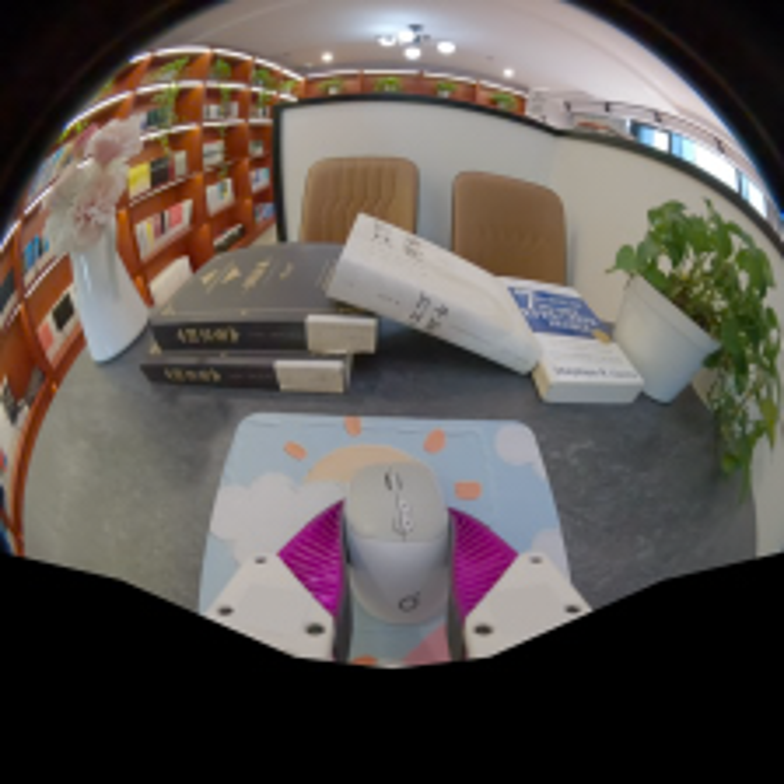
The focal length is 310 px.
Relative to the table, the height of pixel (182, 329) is 5.8 centimetres.
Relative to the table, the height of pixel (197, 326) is 6.1 centimetres.
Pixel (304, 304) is 6.7 centimetres above the table.
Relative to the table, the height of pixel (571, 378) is 2.9 centimetres.
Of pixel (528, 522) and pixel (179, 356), pixel (528, 522) is lower.
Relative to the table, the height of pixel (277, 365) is 3.0 centimetres.
